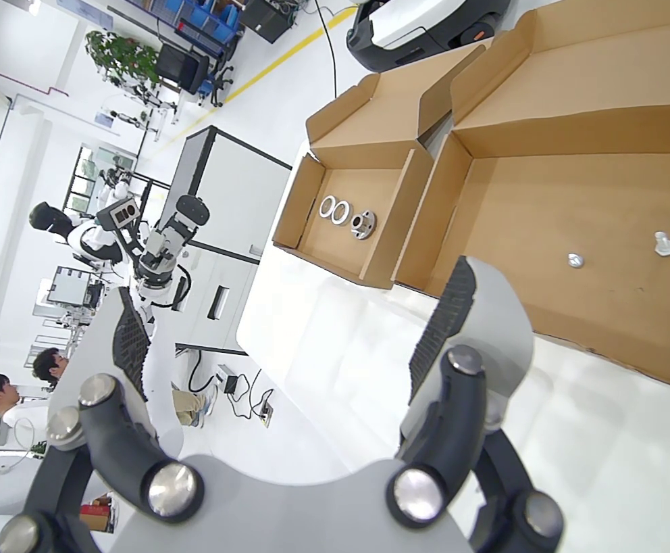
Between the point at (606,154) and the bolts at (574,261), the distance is 12.2 cm.
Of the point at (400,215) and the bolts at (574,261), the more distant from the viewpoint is the point at (400,215).
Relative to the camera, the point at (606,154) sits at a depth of 35.2 cm.
